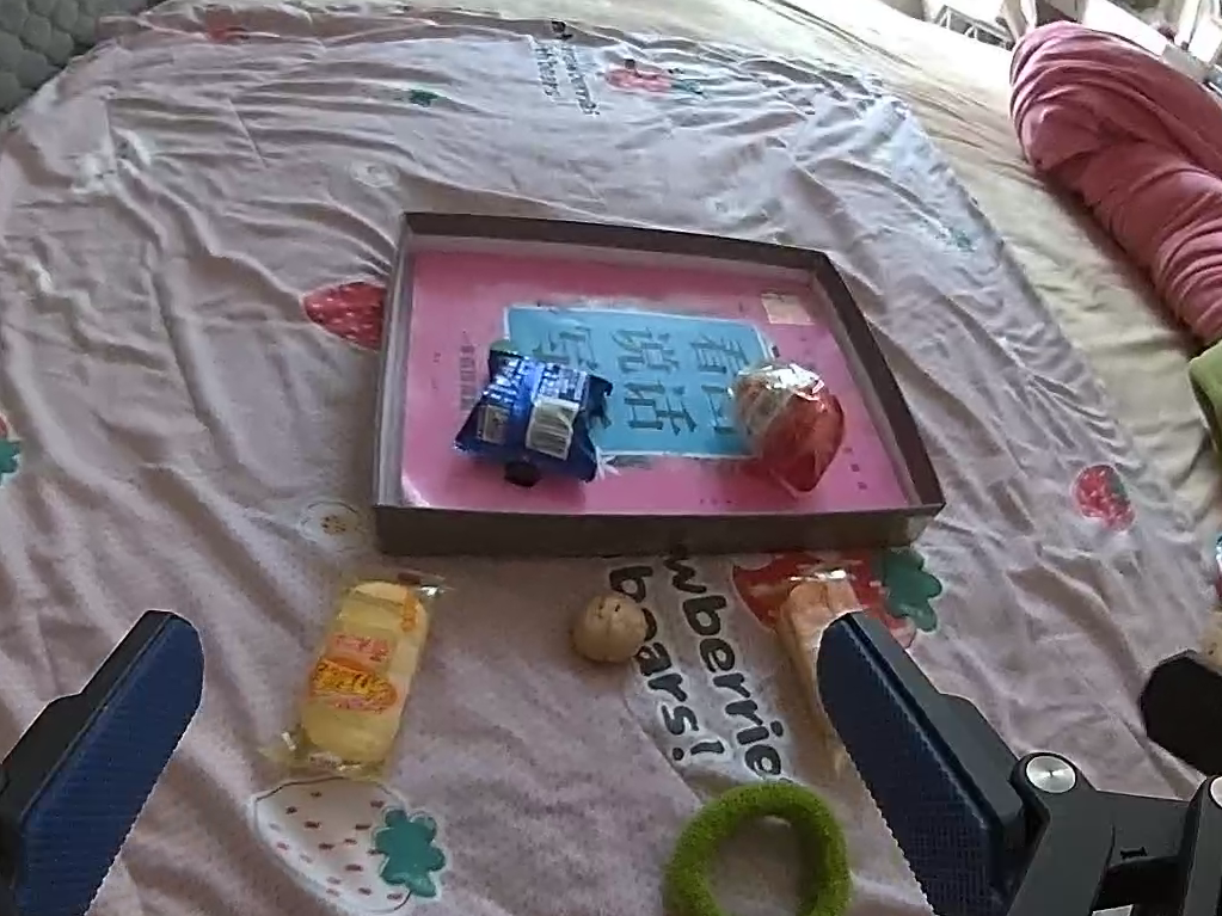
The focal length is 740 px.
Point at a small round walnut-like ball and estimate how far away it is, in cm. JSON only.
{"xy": [611, 628], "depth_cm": 30.9}
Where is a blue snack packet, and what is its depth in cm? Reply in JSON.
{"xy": [538, 412], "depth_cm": 36.9}
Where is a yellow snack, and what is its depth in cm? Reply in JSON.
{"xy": [351, 704], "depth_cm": 26.0}
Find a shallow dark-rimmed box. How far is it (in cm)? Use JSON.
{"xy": [471, 278], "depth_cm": 47.3}
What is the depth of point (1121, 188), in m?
0.671
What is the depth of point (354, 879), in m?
0.228
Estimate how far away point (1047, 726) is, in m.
0.288
